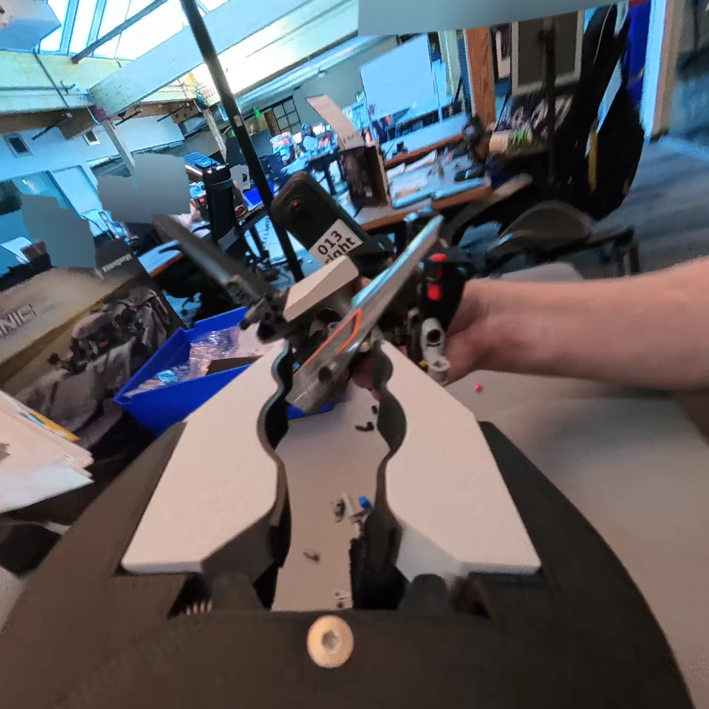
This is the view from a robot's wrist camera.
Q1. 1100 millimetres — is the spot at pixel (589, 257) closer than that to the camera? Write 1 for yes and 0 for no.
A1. 0

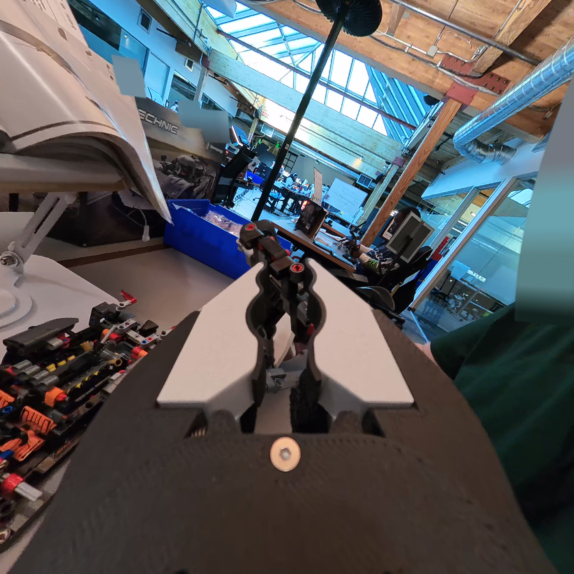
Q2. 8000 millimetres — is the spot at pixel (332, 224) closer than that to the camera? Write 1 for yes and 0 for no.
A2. 1

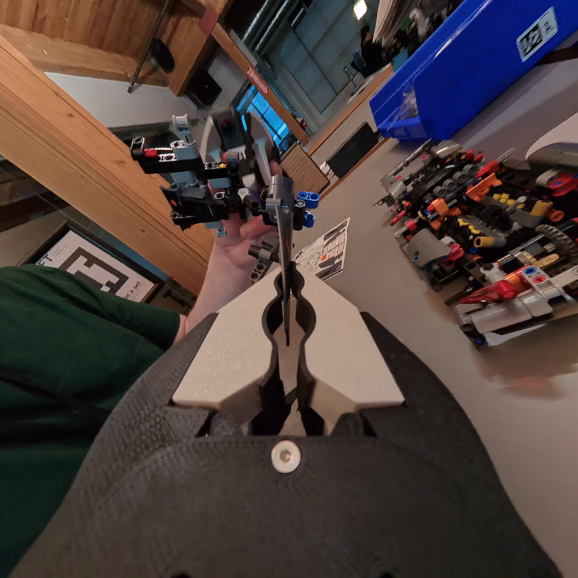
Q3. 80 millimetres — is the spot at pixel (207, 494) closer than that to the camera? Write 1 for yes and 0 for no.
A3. 1

